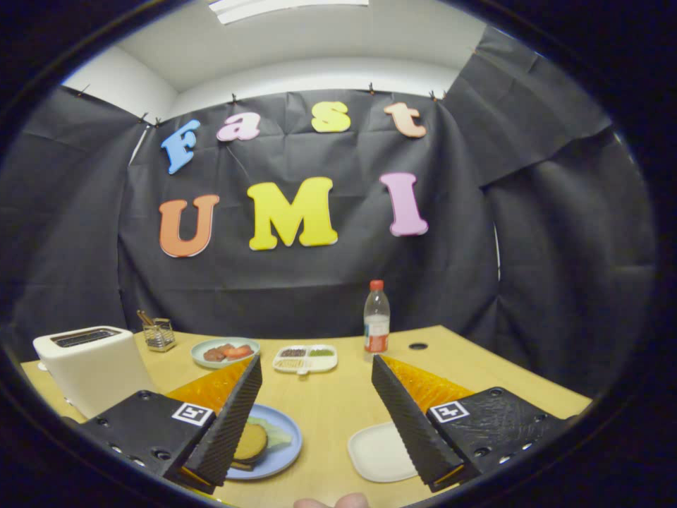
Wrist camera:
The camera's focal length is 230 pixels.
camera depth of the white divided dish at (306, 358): 50.9 cm
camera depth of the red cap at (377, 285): 52.1 cm
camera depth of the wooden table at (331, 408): 29.8 cm
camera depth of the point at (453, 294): 87.3 cm
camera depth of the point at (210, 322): 78.6 cm
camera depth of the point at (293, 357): 51.6 cm
